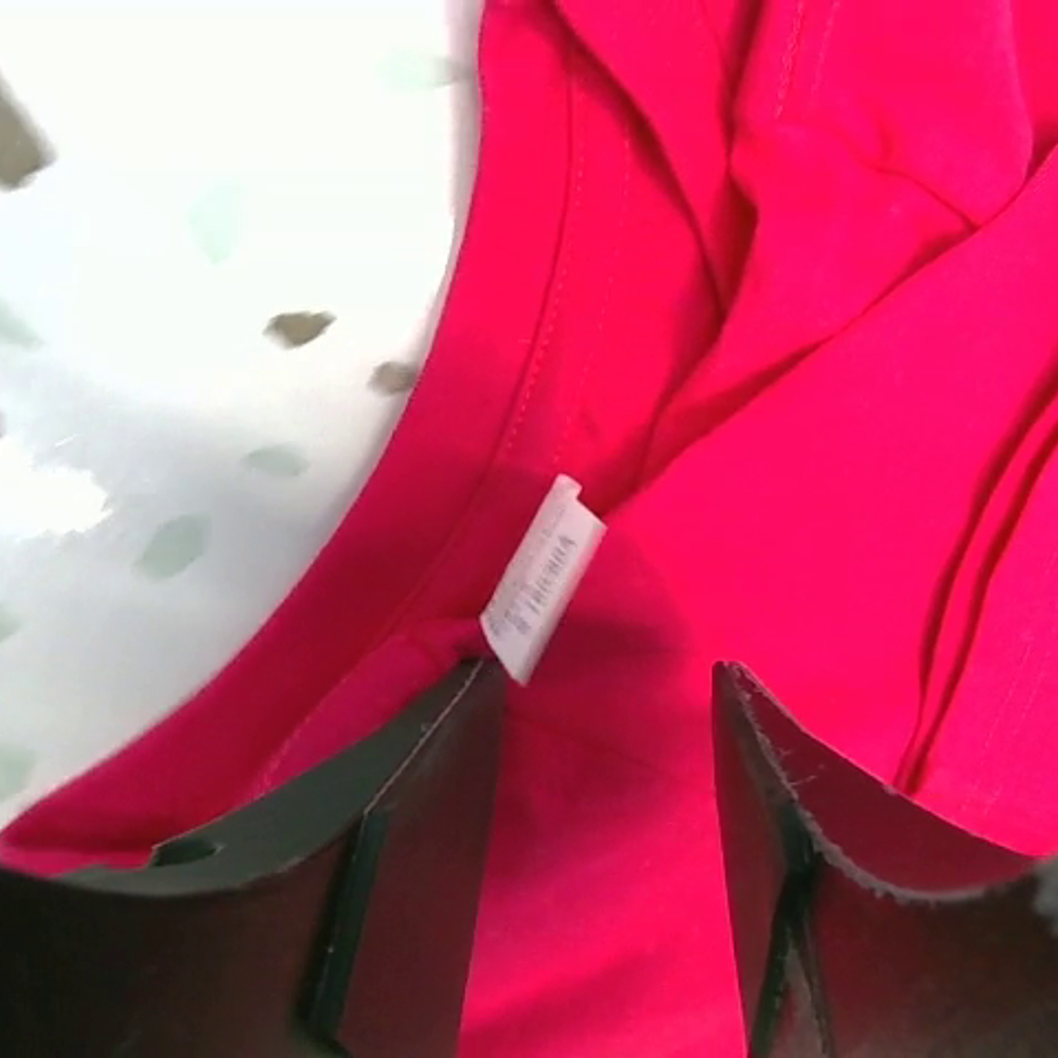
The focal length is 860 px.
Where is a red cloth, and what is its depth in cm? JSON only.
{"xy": [880, 303], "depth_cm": 15.8}
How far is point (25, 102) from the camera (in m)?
0.111
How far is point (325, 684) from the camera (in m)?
0.141
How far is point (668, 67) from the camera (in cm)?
13.1
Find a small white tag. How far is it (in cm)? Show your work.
Location: (552, 560)
Edges: (498, 660), (581, 504)
Span in the image = sqrt((581 - 498)^2 + (660 - 504)^2) = 177 px
Physical span: about 2.6 cm
Depth = focal length * physical span / span in the image = 860 * 2.6 / 177 = 12.6 cm
